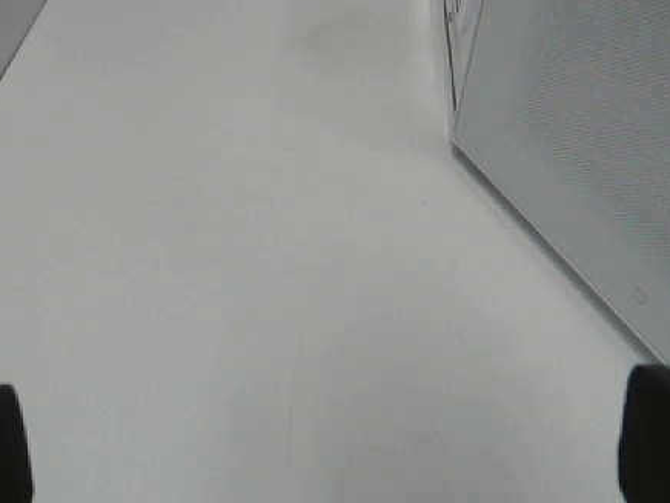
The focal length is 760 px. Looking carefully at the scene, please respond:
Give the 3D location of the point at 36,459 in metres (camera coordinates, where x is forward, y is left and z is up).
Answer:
(0.371, 0.145, -0.100)

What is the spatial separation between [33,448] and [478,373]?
0.23m

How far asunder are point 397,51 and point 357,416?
324mm

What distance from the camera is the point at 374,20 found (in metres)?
0.63

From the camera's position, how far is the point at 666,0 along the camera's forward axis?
0.34 meters

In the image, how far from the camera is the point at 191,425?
386 millimetres

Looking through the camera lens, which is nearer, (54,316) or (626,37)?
(626,37)

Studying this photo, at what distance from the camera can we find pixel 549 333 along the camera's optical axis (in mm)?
431

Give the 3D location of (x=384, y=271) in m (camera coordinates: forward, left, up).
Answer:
(0.456, -0.030, -0.012)

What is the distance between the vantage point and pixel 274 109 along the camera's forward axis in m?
0.55

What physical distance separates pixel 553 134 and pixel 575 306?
10.0cm

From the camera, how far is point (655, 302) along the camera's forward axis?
0.41 meters

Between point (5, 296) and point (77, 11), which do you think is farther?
point (77, 11)

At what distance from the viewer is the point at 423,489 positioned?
0.37 metres

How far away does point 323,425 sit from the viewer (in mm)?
389

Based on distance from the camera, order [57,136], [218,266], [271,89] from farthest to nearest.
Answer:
1. [271,89]
2. [57,136]
3. [218,266]

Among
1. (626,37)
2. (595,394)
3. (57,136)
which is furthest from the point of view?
(57,136)

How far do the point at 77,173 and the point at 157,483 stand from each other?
229mm

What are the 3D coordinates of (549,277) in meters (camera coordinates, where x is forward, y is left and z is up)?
(0.457, -0.128, -0.015)

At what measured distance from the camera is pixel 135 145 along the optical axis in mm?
521

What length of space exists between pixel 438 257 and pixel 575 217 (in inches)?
3.23

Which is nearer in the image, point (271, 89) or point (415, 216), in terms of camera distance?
point (415, 216)

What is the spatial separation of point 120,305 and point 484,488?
0.721ft
